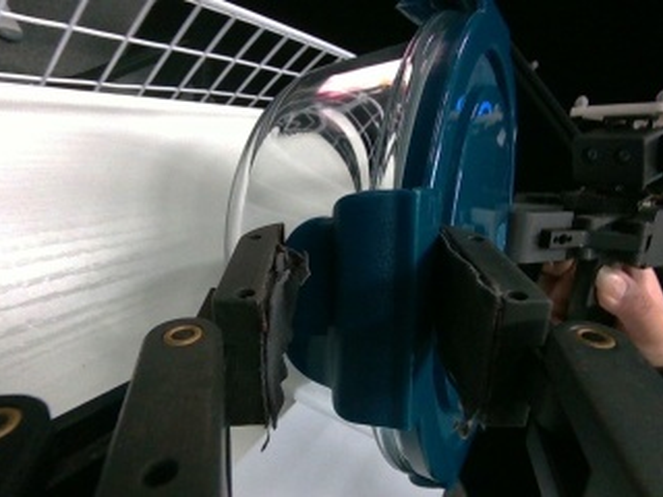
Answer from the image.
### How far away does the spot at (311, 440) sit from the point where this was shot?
Its depth is about 17.4 inches.

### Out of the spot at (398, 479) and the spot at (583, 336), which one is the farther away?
That would be the spot at (398, 479).

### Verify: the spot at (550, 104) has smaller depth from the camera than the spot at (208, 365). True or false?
false

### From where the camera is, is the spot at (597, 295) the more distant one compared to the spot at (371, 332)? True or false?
true

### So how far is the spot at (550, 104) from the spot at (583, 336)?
Roughly 45.3 inches in a straight line.

